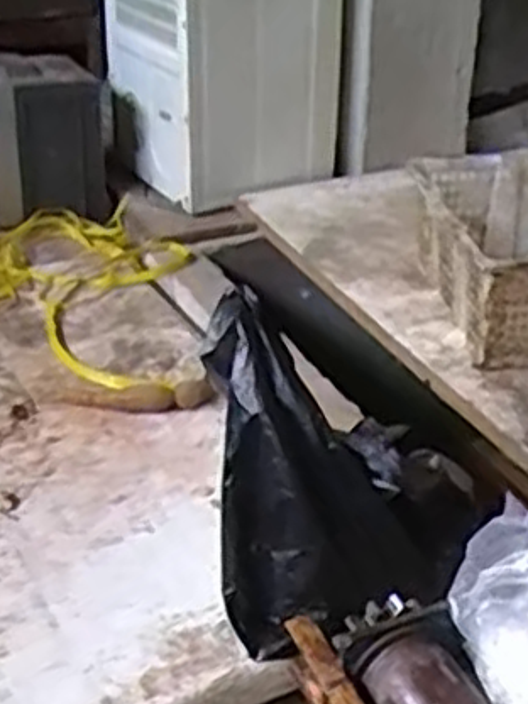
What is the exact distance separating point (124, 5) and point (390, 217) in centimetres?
56.8

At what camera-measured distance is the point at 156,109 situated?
5.882 feet

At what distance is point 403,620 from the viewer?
62.6cm

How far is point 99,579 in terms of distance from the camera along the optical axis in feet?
3.39

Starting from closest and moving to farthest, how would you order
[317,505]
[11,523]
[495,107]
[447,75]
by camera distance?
[317,505] < [11,523] < [447,75] < [495,107]

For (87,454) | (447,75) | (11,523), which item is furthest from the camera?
(447,75)

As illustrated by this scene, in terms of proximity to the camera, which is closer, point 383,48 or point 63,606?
point 63,606

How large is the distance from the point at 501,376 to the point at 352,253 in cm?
39.1

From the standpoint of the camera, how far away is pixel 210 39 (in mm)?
1608

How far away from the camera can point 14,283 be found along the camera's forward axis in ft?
5.19

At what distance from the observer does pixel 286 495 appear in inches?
35.79

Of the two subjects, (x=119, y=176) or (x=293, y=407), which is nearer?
(x=293, y=407)

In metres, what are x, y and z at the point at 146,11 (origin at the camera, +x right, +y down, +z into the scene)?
(-0.190, -0.552, 1.698)

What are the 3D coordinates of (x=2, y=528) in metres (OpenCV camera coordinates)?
(-0.274, 0.186, 1.097)

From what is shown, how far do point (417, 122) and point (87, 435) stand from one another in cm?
92.0

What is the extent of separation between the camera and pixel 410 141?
73.33 inches

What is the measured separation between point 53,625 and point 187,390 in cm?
40.2

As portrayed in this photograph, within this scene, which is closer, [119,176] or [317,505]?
[317,505]

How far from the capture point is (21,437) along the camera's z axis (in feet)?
4.07

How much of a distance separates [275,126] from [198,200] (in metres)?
0.18

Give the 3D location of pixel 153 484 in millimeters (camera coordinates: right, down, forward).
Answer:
(-125, 150, 1177)

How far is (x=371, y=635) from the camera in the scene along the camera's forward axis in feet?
2.03

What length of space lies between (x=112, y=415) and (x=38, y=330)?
0.762 ft
